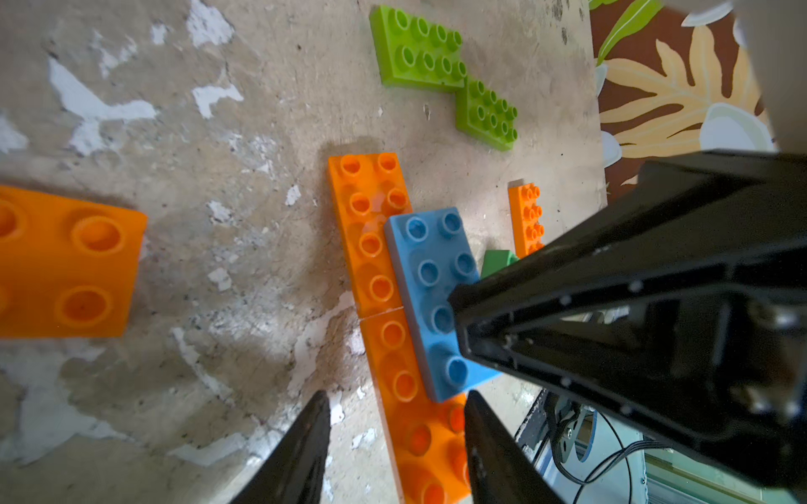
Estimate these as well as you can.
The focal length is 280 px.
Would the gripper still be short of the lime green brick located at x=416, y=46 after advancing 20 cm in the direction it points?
no
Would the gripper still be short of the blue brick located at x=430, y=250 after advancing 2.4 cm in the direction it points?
yes
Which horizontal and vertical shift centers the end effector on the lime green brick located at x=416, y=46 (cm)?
0.9 cm right; 11.0 cm up
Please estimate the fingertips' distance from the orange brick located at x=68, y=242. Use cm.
9.9 cm
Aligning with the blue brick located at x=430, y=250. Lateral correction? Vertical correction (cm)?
1.2 cm right; 3.8 cm up
